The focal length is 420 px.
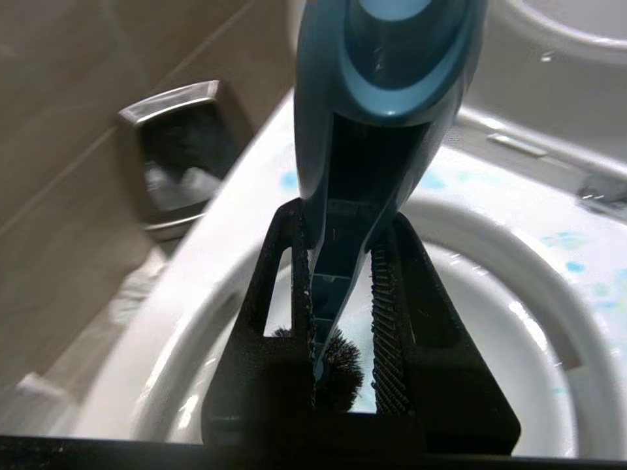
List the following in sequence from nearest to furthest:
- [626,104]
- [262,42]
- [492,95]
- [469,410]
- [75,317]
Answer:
[469,410] < [626,104] < [492,95] < [75,317] < [262,42]

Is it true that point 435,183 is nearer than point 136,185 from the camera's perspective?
Yes

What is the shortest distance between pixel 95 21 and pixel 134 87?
0.333 ft

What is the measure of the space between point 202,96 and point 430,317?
1.848 feet

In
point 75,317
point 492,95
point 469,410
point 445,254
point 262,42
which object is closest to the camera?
point 469,410

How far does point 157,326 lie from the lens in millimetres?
292

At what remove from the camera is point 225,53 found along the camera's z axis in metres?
0.715

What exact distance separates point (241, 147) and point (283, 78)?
0.431m

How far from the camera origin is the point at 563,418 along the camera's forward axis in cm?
28.4

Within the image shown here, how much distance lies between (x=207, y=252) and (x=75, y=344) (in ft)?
1.734

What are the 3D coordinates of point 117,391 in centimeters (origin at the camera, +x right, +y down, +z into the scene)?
(-12.6, 10.1, 26.2)

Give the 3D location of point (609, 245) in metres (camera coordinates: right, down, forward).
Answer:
(0.215, 0.007, 0.310)

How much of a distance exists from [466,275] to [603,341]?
3.83 inches

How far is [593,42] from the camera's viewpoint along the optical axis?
0.246 m

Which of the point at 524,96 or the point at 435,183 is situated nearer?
the point at 524,96

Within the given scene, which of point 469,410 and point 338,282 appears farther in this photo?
point 338,282

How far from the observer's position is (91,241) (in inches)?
25.42

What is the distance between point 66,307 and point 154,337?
47.3 centimetres

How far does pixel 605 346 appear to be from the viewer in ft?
0.920

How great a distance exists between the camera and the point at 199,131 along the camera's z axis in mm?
627

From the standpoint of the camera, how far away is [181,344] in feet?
0.981

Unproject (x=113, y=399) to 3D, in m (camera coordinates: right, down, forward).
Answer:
(-0.127, 0.105, 0.260)

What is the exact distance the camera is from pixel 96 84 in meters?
0.544
